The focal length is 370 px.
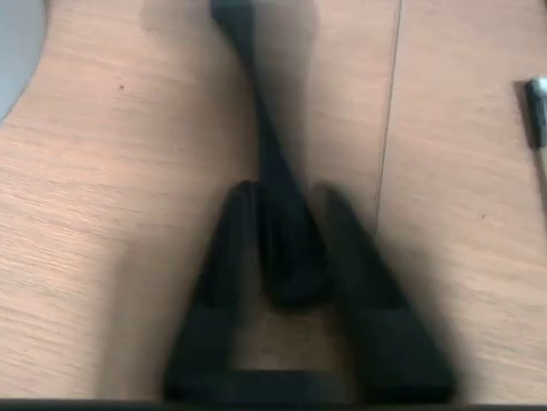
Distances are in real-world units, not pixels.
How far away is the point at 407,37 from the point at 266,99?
0.235 ft

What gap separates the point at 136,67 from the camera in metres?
0.152

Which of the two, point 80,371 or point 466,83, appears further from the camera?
point 466,83

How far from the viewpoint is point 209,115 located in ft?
0.482

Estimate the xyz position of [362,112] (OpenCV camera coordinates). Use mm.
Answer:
(36, -37, 152)

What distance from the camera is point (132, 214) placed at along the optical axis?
5.33 inches

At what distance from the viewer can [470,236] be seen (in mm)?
136

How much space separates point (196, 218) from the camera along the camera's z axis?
0.134 meters

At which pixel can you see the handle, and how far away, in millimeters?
(279, 217), 125 millimeters

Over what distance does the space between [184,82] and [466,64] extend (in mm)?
121

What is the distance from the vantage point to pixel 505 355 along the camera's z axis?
12.2 cm

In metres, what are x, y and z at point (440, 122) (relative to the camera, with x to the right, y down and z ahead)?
(0.068, -0.034, 0.154)

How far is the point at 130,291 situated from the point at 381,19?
15.3 centimetres

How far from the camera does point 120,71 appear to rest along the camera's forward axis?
0.151 meters

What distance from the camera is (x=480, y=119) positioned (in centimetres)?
15.5

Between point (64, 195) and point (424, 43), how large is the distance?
0.163 m
